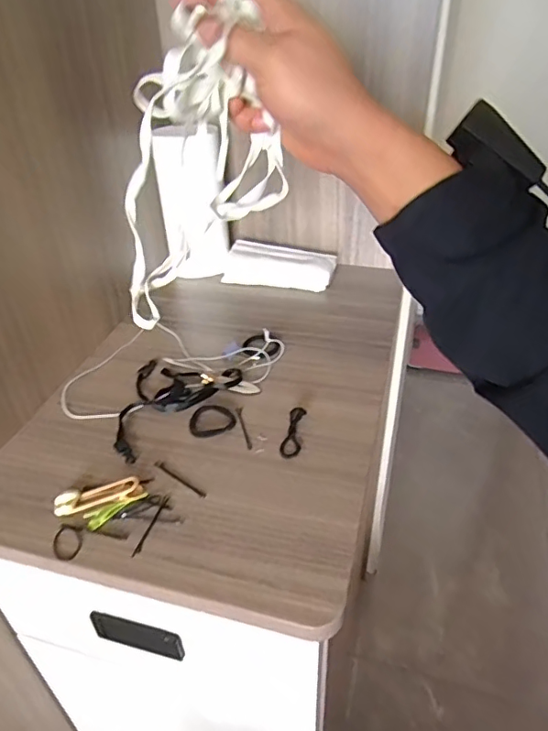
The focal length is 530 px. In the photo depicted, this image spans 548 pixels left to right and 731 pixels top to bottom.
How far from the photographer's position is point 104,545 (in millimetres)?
356

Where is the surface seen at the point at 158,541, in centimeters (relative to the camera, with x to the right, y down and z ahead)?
(-7.9, 12.0, 35.9)

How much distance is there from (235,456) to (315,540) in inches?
3.86

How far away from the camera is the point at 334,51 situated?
33.6cm

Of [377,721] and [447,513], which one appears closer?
[377,721]

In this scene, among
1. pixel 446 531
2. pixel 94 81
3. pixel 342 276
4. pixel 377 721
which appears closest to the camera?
pixel 94 81

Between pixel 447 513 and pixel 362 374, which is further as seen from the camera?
pixel 447 513

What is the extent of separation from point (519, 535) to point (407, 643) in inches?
15.46

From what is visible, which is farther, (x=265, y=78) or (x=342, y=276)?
(x=342, y=276)

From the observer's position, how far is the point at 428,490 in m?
1.315

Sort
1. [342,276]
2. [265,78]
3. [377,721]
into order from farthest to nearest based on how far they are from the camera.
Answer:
[377,721], [342,276], [265,78]

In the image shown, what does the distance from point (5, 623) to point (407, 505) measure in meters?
1.011

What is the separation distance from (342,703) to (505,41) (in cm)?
150.8

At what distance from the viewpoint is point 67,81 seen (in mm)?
454

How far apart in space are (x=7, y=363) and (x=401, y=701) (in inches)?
34.58

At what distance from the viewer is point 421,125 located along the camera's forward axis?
22.08 inches

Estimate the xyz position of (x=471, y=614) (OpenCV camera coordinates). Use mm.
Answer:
(392, 494, 1043)

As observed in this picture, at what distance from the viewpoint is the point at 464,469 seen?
1.311m

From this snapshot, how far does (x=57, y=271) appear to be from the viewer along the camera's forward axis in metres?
0.479

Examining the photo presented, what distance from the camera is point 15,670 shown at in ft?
1.654

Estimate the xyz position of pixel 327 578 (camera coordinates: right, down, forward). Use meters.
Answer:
(0.034, 0.136, 0.335)

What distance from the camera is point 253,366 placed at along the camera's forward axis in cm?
51.2

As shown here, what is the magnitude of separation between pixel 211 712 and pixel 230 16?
57.9cm
